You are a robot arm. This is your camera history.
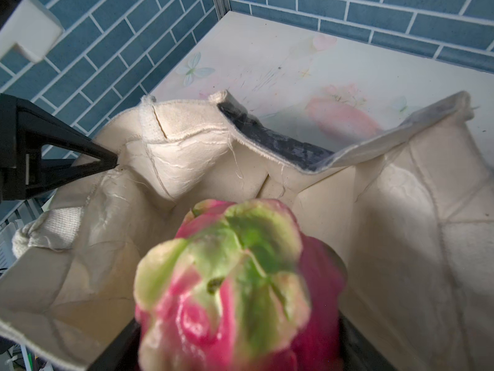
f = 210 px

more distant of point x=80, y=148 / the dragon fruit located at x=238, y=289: Point x=80, y=148
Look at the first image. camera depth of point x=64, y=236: 15.8 cm
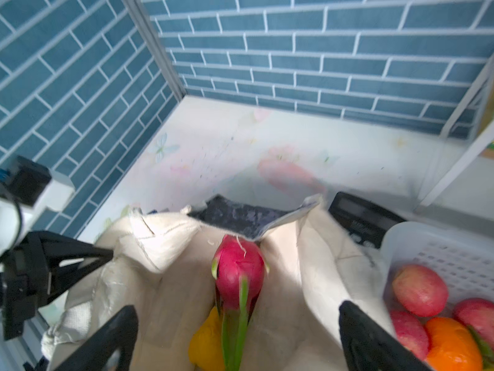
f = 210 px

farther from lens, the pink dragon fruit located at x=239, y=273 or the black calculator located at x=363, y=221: The black calculator
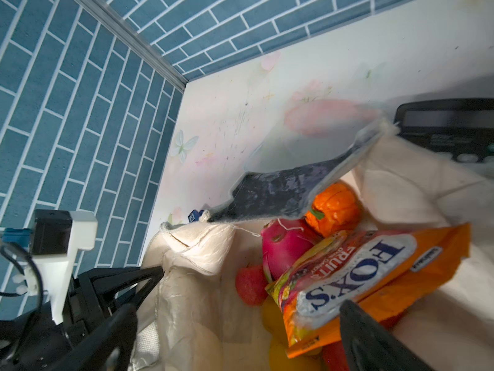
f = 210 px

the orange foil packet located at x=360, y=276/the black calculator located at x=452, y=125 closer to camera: The orange foil packet
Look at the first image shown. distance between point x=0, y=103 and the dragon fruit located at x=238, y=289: 18.6 cm
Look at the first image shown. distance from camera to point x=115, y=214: 19.3 cm
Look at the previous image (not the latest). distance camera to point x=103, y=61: 54.8 cm
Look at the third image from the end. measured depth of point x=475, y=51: 39.5 cm
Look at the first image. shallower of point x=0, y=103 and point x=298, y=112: Point x=0, y=103
